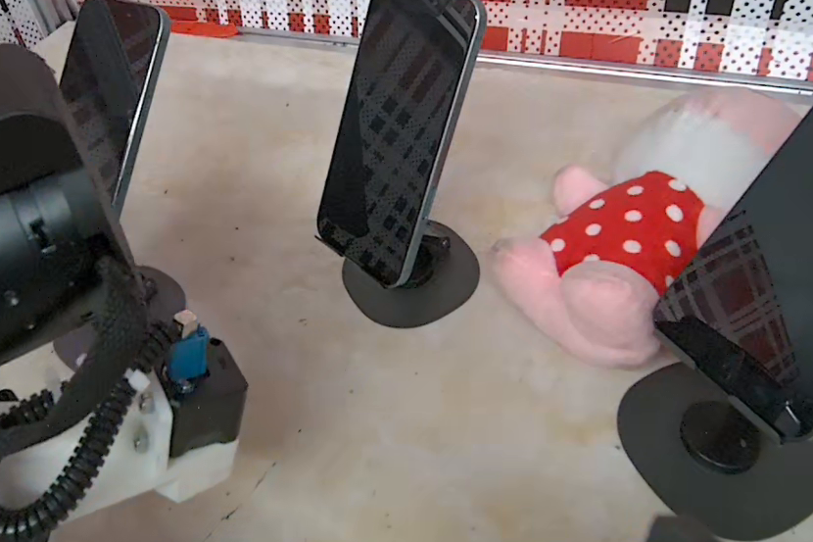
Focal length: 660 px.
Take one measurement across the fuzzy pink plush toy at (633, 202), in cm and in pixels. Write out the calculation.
Real size ≈ 15.6 cm
Edge pixels: (552, 339), (702, 89)
Size in the image = √((702 − 552)² + (339 − 89)²) = 292 px
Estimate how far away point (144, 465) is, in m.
0.227
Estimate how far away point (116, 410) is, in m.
0.202
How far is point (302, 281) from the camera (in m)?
0.429
